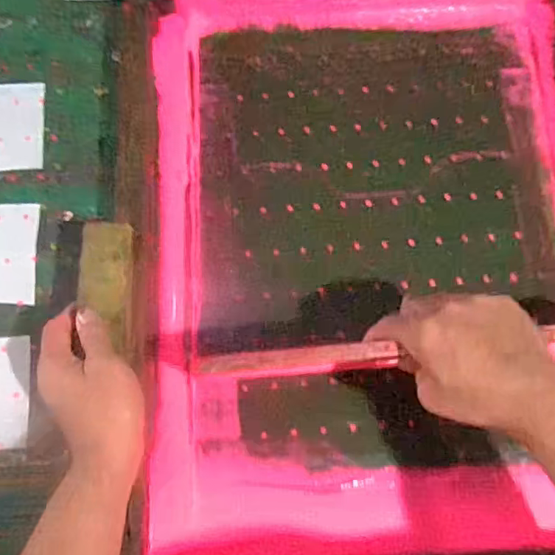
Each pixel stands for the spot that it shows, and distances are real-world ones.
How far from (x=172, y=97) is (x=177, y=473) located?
0.418 m

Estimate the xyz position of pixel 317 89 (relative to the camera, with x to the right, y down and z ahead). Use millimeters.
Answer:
(43, -214, 669)

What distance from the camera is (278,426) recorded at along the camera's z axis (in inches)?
20.42

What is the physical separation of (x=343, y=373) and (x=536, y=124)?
14.93 inches

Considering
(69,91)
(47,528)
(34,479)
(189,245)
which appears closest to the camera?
(47,528)

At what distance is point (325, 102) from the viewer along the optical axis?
2.175 feet

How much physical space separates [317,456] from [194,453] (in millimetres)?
119

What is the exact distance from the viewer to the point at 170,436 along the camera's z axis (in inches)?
19.77

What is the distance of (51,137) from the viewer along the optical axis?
0.624m

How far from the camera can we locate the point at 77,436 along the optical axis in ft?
1.276

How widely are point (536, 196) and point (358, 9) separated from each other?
0.311 metres

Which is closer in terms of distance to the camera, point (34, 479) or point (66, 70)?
point (34, 479)

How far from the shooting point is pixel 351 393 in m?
0.534

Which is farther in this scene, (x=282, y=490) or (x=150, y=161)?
(x=150, y=161)

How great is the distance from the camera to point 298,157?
0.637m

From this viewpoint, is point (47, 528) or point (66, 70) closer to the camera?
point (47, 528)

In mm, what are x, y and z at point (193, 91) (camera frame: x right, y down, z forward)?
(-100, -210, 653)

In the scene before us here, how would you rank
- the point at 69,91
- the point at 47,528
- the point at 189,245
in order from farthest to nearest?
1. the point at 69,91
2. the point at 189,245
3. the point at 47,528

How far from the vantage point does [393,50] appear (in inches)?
27.60

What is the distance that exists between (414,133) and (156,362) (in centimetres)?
39.1

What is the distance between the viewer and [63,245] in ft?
1.887

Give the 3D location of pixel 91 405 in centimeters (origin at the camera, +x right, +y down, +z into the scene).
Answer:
(-14.3, 9.8, 39.6)

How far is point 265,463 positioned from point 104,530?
17.9 centimetres
